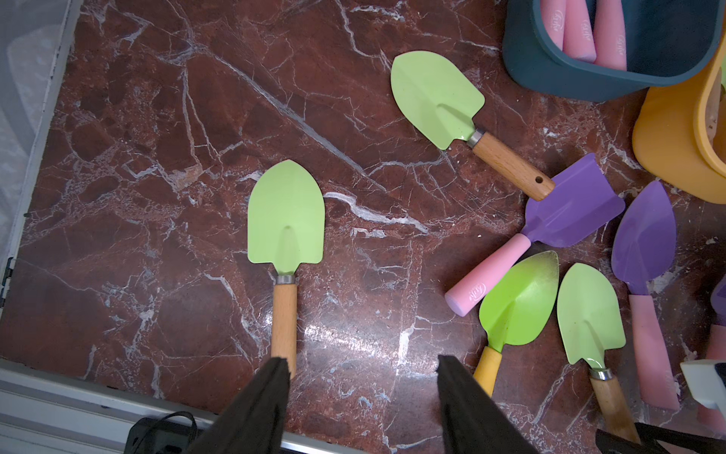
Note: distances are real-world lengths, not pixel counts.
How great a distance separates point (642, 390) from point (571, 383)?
0.061 metres

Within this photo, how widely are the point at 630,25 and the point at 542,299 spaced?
29.2 centimetres

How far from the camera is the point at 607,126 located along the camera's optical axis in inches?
10.94

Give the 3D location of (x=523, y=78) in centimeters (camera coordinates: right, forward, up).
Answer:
(16.1, 25.2, 13.7)

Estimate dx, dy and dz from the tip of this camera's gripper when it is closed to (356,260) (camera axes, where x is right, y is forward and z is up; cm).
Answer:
(-0.5, 16.7, 1.7)

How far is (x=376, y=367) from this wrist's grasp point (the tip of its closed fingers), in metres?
0.194

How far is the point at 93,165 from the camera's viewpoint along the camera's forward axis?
0.247 meters

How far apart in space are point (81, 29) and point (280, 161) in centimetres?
22.1

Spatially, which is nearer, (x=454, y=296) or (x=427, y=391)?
(x=454, y=296)

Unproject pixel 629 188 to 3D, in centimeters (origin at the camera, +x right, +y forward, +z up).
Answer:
(29.7, 28.1, 3.9)

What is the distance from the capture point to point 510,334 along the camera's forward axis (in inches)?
10.66

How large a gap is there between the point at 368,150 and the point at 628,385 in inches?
14.97

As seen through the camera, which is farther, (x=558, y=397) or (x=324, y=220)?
(x=558, y=397)

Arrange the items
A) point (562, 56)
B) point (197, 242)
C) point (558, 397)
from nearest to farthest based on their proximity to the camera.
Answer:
point (562, 56) < point (197, 242) < point (558, 397)

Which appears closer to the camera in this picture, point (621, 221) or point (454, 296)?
point (454, 296)

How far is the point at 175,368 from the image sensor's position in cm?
25.6

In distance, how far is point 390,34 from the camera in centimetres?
26.1

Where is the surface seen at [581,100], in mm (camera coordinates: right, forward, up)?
(228, 262, 122)

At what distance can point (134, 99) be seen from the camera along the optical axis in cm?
24.8

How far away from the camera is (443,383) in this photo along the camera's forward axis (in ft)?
0.282

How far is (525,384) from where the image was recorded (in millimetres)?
278

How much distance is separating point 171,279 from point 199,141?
13.2cm

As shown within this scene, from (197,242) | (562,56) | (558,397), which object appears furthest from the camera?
(558,397)

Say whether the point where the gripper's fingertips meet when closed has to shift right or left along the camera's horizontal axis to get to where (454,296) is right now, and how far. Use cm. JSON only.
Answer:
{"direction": "right", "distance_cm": 8.9}

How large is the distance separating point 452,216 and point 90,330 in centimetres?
38.0

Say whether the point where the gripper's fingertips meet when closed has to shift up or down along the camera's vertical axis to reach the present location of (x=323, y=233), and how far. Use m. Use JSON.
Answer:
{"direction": "up", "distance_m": 0.043}

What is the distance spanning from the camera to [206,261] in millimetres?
255
